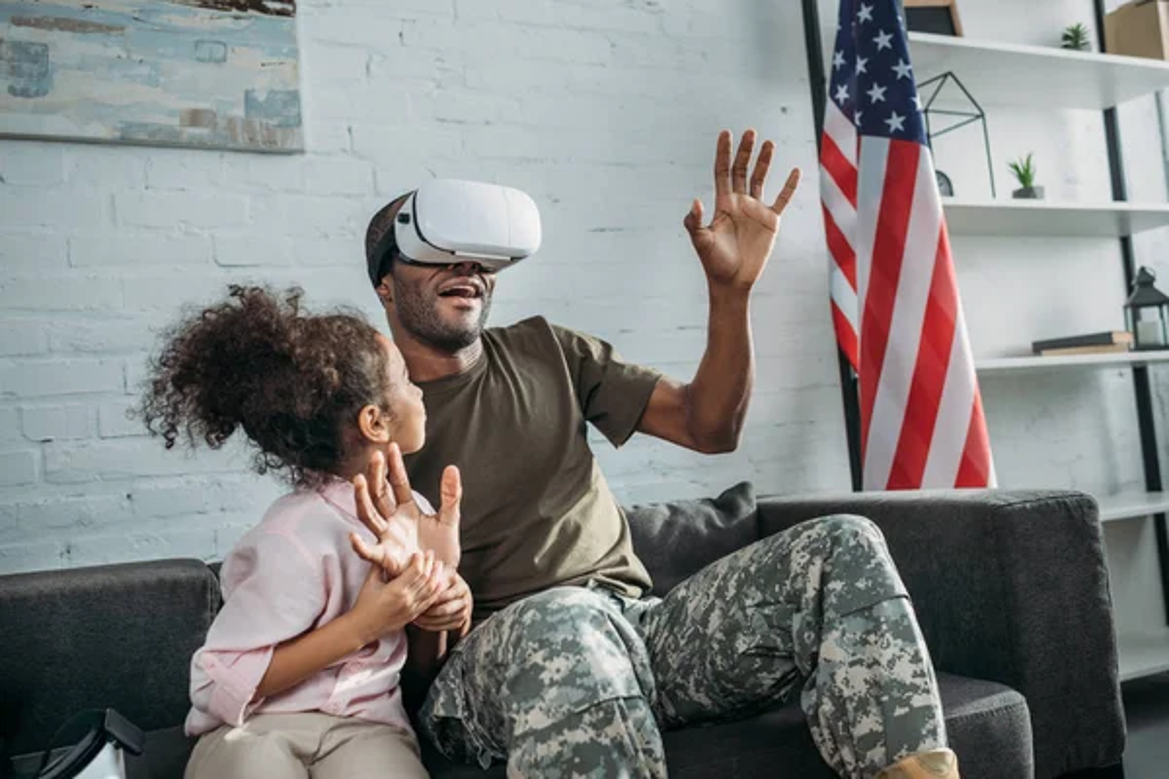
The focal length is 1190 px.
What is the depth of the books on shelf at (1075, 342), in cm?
299.0
